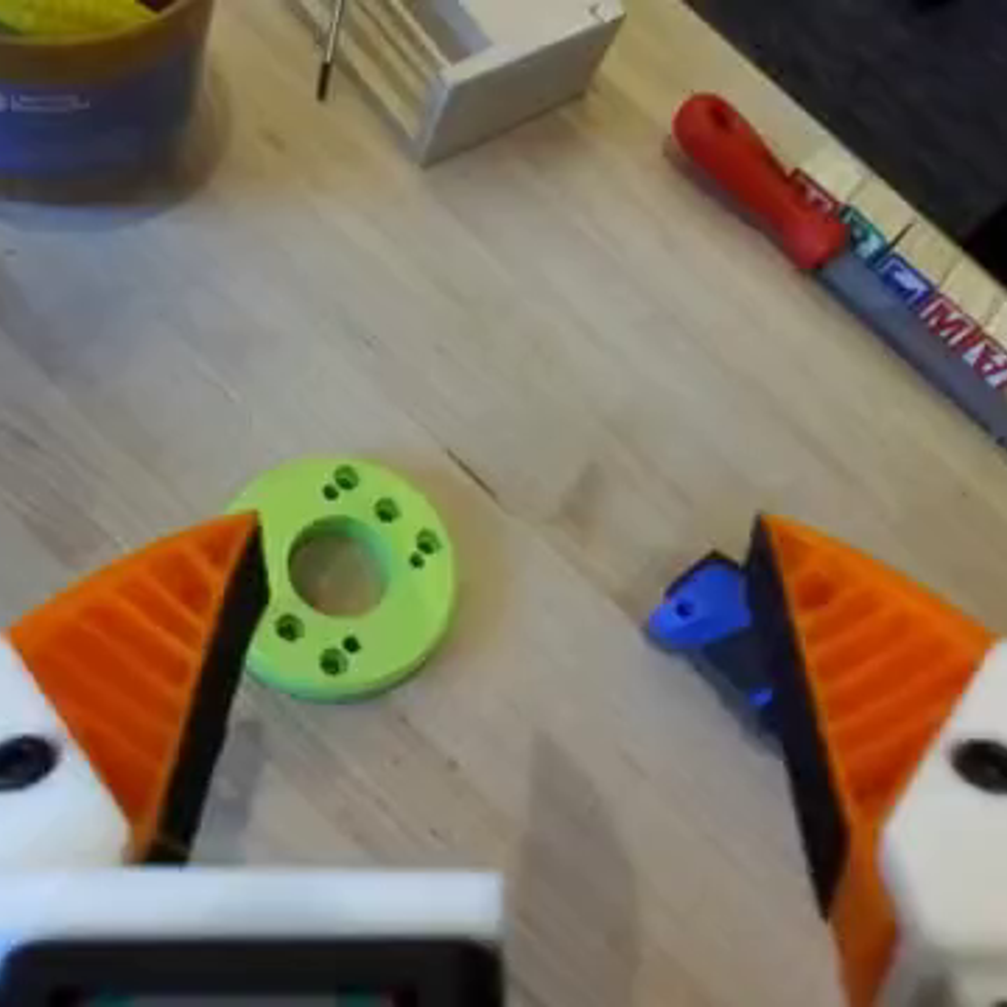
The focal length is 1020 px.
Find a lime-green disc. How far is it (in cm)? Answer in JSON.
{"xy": [331, 658], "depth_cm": 35.6}
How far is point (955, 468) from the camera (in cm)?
49.9
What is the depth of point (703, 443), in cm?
45.8
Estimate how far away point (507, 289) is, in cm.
45.8
